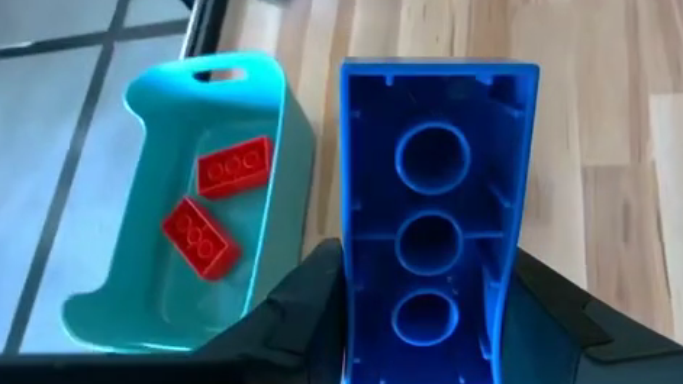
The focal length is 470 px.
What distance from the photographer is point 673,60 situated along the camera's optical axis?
291 mm

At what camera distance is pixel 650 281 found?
0.845 ft

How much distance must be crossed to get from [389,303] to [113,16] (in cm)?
224.2

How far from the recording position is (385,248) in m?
0.087

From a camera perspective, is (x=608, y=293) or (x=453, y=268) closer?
(x=453, y=268)

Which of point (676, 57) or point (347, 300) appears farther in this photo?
point (676, 57)

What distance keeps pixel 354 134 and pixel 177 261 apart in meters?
0.339

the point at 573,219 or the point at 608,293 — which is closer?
the point at 608,293

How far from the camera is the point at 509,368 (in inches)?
3.19

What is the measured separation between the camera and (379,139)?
0.262 feet

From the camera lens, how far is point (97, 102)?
71.52 inches

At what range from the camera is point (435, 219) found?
89 mm

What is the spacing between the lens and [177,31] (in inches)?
70.66

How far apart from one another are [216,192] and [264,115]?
7.4 centimetres

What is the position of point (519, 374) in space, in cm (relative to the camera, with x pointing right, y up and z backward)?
(3.0, -3.1, -7.7)

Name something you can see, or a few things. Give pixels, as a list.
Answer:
- blue brick (437, 223)

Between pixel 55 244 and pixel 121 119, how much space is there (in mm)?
475

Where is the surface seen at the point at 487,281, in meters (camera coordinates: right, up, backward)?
(0.028, -0.017, -0.088)
